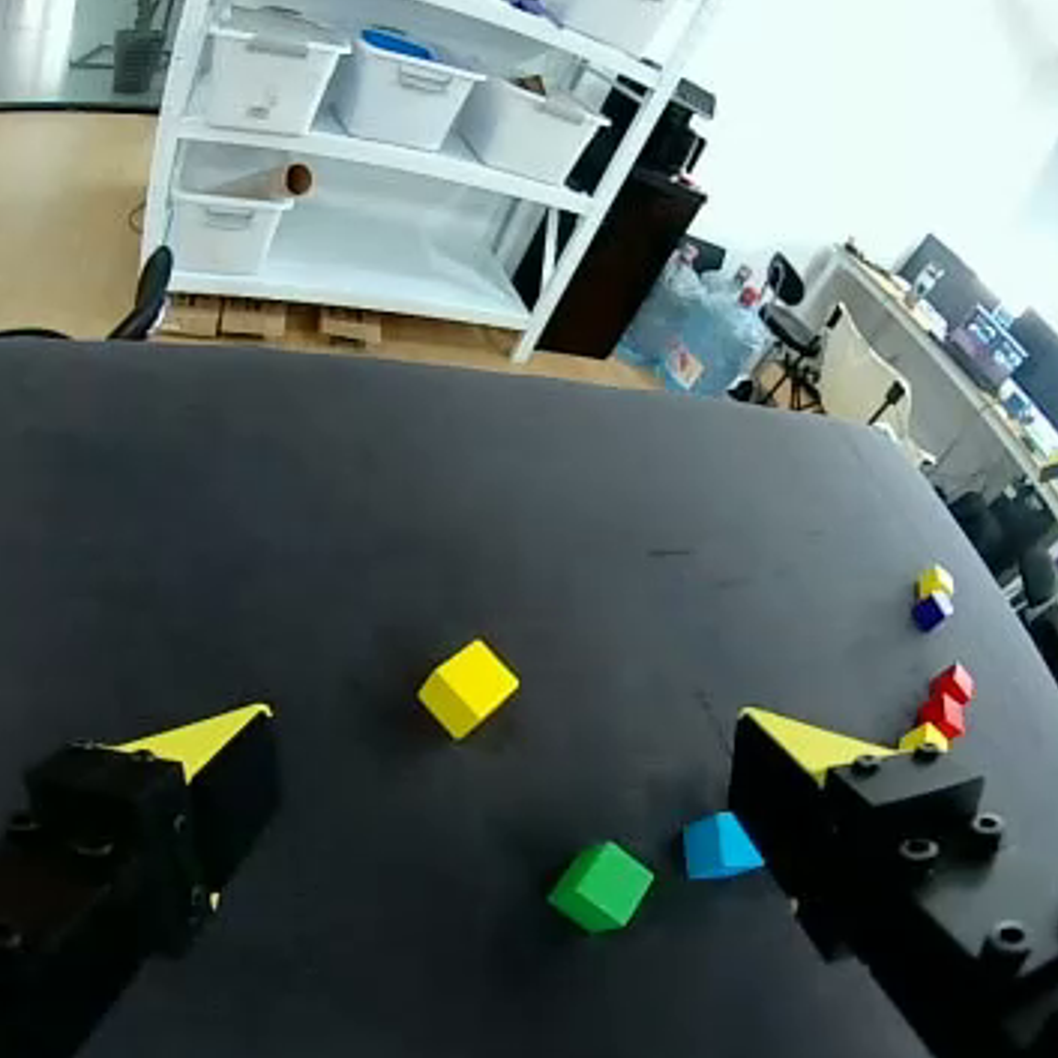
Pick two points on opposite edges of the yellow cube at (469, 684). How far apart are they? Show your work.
Real span ≈ 4.1 cm
Edges: (434, 717), (499, 659)
Span in pixels = sqrt((499 - 434)^2 + (717 - 659)^2) = 87 px
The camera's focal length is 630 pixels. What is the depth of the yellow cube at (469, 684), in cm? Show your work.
Distance from the camera = focal length * real span / span in pixels = 630 * 4.1 / 87 = 29.7 cm
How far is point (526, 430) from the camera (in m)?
0.473
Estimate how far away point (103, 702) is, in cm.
22.4
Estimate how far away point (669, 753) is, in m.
0.328
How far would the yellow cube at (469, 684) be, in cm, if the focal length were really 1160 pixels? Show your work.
Distance from the camera = focal length * real span / span in pixels = 1160 * 4.1 / 87 = 54.7 cm
